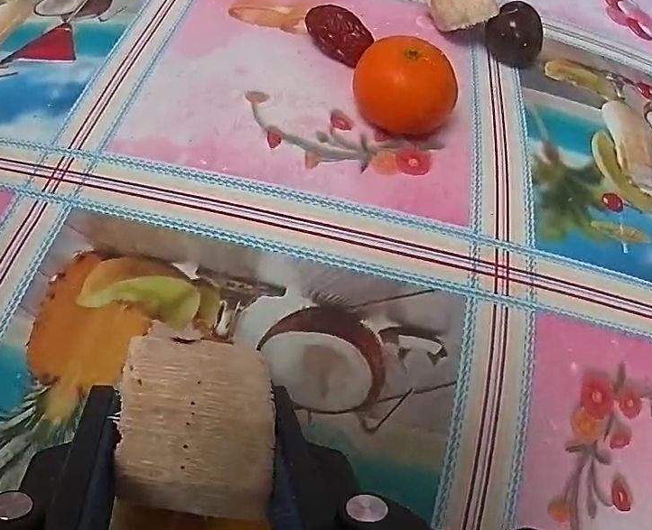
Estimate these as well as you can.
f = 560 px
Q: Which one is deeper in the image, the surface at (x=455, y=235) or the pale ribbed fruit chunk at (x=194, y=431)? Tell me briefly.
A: Probably the surface at (x=455, y=235).
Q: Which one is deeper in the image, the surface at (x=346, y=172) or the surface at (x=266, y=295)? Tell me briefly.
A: Probably the surface at (x=346, y=172).
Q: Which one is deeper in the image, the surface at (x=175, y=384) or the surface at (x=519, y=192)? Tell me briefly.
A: Probably the surface at (x=519, y=192).
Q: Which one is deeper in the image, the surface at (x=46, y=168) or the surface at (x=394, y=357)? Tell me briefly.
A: Probably the surface at (x=46, y=168).
